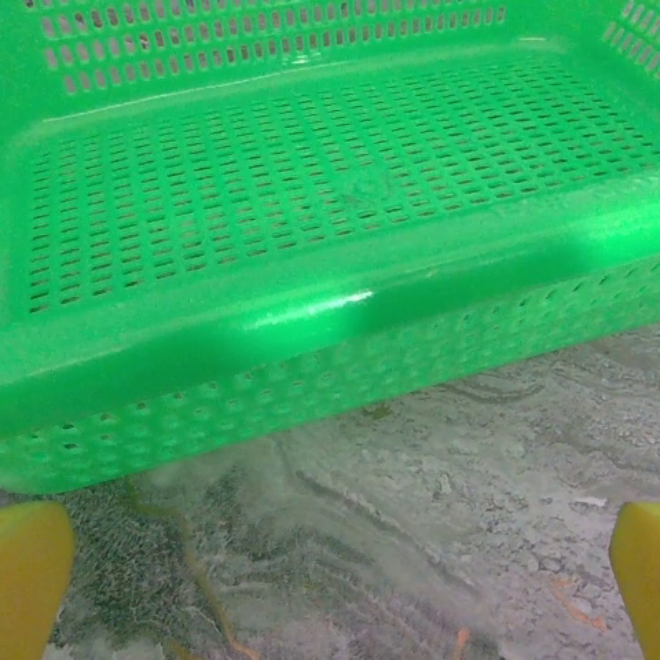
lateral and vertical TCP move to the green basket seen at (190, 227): 6.0 cm left, then 1.5 cm up
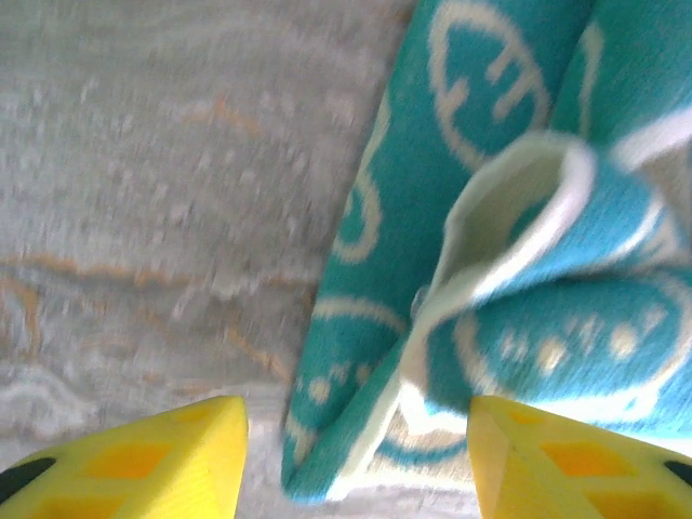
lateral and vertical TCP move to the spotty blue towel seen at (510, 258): 2.9 cm right, then 3.7 cm up
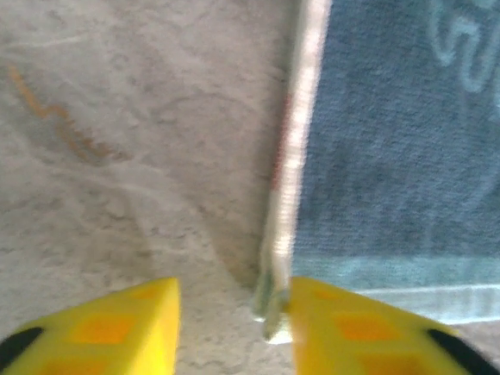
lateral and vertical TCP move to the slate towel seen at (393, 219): 5.8 cm right, then 0.3 cm up
